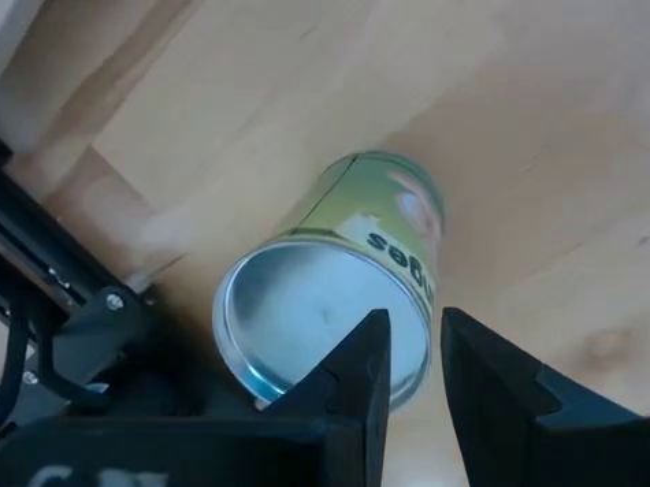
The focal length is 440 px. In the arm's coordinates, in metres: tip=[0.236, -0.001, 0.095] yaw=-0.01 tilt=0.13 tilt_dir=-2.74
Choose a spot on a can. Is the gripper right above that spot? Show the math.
Can: pixel (297, 298)
Where the gripper would land: (412, 294)
Gap right in the picture ≈ -0.039 m
Gap up in the picture ≈ -0.012 m
Picture right, in the arm's axes = (cos(yaw), sin(yaw)) = (cos(-0.01), sin(-0.01)) = (1.000, -0.010)
Picture up, in the arm's axes = (-sin(yaw), cos(yaw)) = (0.010, 1.000)
Move = gap right · picture right + gap up · picture up = -0.039 · (1.000, -0.010) + (-0.012) · (0.010, 1.000) = (-0.039, -0.012) m
Target = tip + move = (0.236, -0.001) + (-0.039, -0.012) = (0.197, -0.013) m
Distance to move = √((-0.039)² + (-0.012)²) = 0.041 m
Lined up (within 0.02 m)? 0.041 ≥ 0.02, so no
